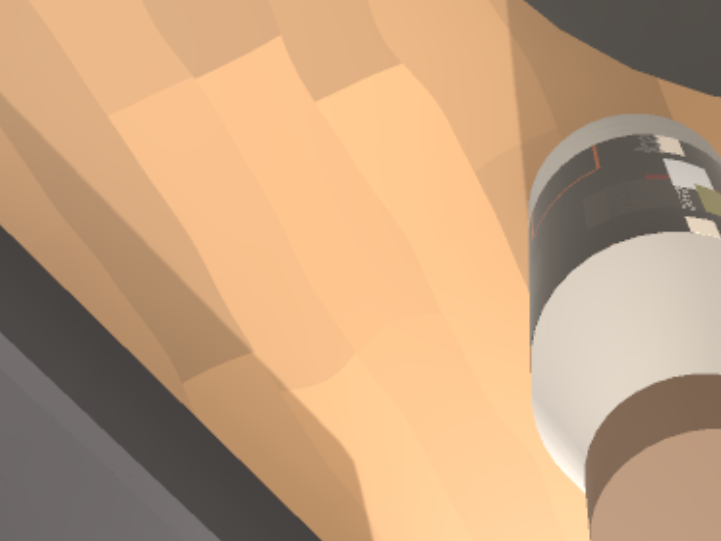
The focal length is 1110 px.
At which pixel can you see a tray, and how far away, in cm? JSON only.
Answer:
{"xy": [20, 522], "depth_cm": 28.0}

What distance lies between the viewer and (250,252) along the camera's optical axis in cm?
24.6

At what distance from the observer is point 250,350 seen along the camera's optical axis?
25.6 centimetres

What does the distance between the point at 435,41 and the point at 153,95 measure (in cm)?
6.0

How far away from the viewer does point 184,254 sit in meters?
0.248

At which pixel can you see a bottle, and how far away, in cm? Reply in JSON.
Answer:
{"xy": [675, 377], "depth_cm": 13.8}

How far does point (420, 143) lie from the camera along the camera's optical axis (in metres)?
0.231

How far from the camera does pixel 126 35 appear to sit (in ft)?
0.754

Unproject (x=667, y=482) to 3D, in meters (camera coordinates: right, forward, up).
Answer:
(0.037, 0.130, -0.025)

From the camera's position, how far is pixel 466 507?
26.6 cm

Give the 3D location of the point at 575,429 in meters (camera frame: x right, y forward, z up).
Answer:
(0.029, 0.151, -0.022)

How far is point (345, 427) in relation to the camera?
26.1 cm

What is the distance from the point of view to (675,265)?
0.153m
